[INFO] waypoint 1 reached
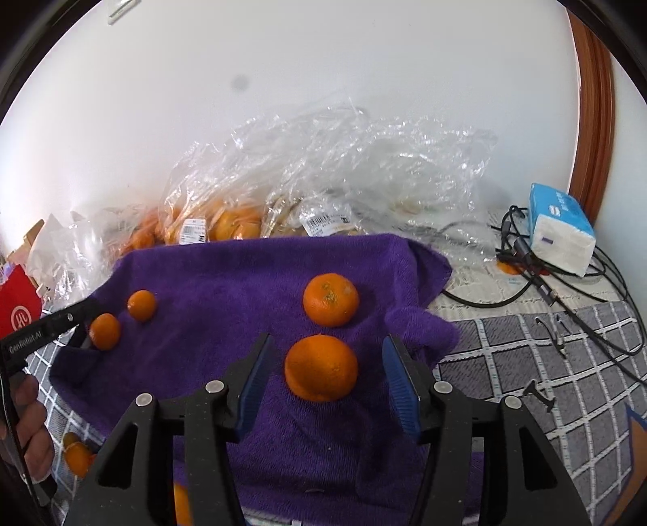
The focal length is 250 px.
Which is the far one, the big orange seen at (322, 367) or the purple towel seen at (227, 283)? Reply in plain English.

The purple towel sits farther back.

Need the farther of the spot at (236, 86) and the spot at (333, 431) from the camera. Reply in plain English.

Farther: the spot at (236, 86)

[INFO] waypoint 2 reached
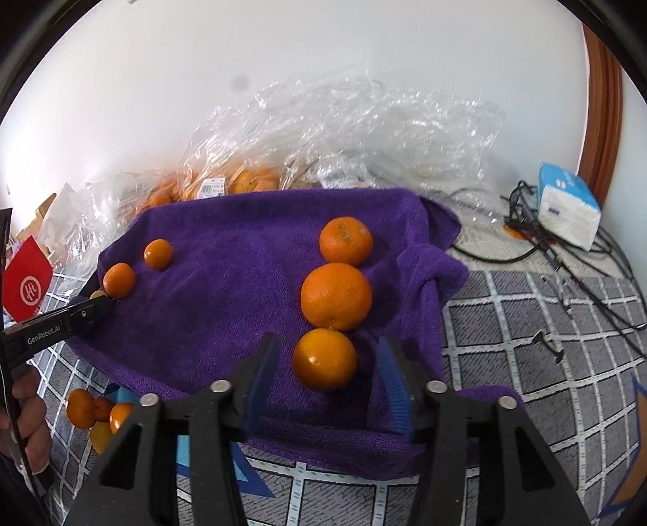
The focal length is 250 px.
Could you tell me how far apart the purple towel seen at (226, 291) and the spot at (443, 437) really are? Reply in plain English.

About 0.180 metres, straight-line.

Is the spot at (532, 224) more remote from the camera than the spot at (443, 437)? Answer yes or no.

yes

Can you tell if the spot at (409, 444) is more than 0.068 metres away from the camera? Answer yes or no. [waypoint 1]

yes

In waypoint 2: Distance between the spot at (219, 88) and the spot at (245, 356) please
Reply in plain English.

About 0.393 metres, straight-line.

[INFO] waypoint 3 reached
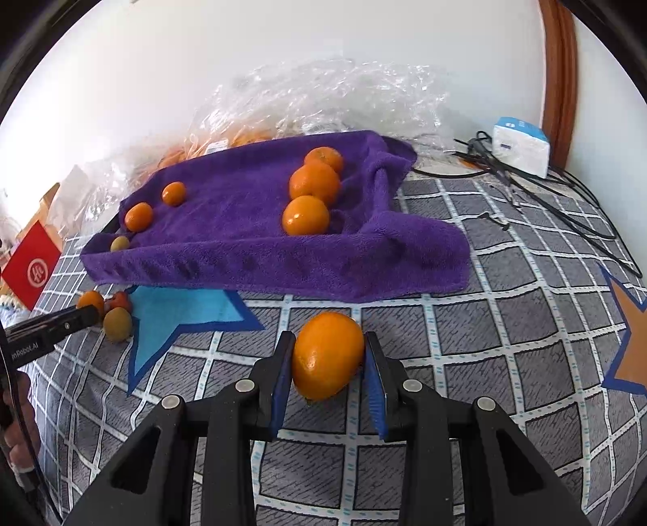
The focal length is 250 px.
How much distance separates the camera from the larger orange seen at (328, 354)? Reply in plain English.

Depth: 0.097 metres.

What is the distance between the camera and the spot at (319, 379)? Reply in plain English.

0.094 metres or so.

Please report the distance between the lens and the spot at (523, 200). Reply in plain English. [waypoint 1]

It's about 0.312 metres away.

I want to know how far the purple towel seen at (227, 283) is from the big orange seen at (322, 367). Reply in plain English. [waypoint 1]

About 0.153 metres.

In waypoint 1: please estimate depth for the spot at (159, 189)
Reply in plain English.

I'd say 0.366 metres.

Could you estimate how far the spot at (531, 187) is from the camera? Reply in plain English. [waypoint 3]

Maybe 0.216 metres.

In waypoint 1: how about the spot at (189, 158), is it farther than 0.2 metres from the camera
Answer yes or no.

yes

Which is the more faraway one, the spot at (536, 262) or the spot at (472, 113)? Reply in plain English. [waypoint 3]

Looks like the spot at (472, 113).

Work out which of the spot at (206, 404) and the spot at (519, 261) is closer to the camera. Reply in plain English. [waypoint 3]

That would be the spot at (206, 404).

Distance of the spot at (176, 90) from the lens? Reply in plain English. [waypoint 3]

It's 0.334 metres away.

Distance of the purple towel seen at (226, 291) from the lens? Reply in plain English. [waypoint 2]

The camera is 0.189 metres from the purple towel seen at (226, 291).

